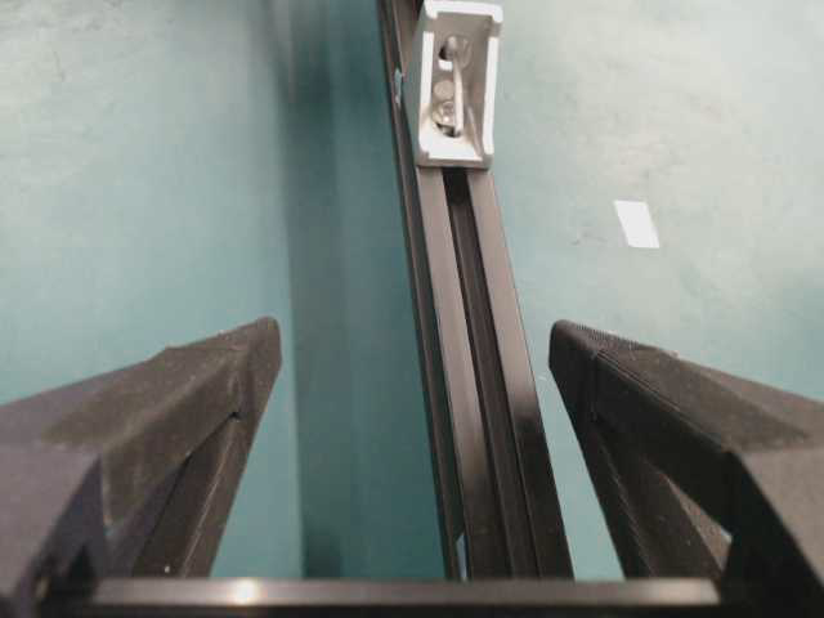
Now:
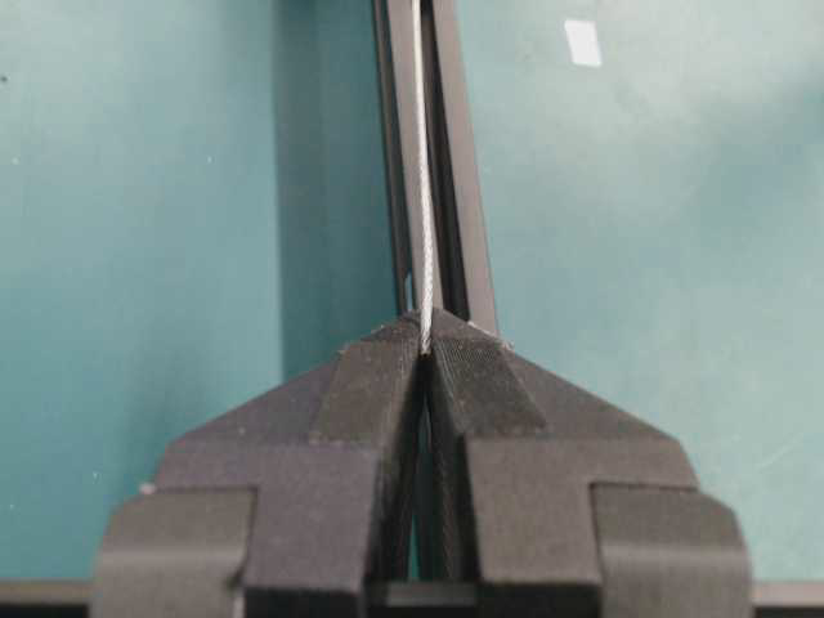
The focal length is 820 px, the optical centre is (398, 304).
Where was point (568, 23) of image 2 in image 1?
[618, 206]
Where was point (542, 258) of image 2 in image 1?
hidden
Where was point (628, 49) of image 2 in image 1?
[688, 230]
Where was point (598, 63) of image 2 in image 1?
[656, 246]
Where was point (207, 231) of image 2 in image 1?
hidden
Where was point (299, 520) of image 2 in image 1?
on the gripper
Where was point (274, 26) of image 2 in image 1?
[297, 221]
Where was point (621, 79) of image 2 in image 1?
[684, 262]
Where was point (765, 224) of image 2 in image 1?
out of view
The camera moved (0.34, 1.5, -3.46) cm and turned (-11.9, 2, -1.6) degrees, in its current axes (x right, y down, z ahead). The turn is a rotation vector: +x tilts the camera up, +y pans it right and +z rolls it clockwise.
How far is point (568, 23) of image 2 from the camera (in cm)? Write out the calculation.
Match in image 1: (618, 206)
Lens distortion: small
Corrected for the turn = (618, 206) rotated by (11.9, -2, 1.6) degrees = (602, 34)
Parallax in x = 602 - 568 = 34 px
Pixels from centre = 602 - 398 = 204 px
Depth = (focal length * move right - pixels from centre * move ahead) / parallax = (820 * 0.34 - 204 * (-3.46)) / 34 = (278.8 - (-705.84)) / 34 = 984.64 / 34 = 29.0 cm
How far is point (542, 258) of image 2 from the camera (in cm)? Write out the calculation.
Match in image 1: hidden, so can't triangulate
Estimated depth: about 24.5 cm
